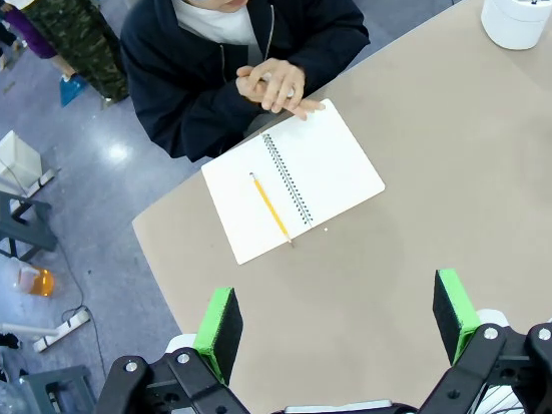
So how far away from us is the notebook in this picture (cm)?
Roughly 63.6 centimeters.

How far does the white oval-mouthed bin at (514, 8) lie from the point of view of this shot (cm)?
About 54.9 centimeters from the camera.

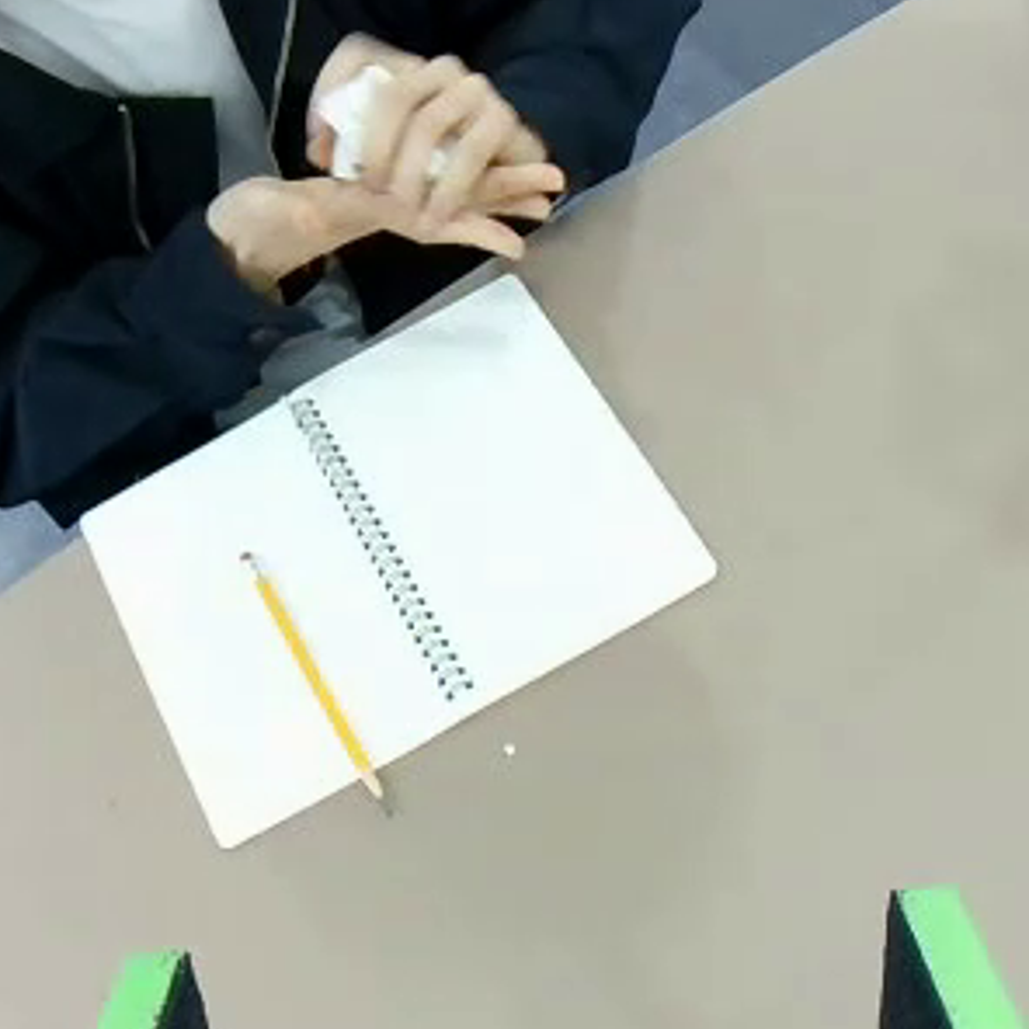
So how far away from us is the notebook in this picture (cm)?
Roughly 64.4 centimeters.

How far does the pencil lie from the point of view of this shot (cm)?
About 59.9 centimeters from the camera.

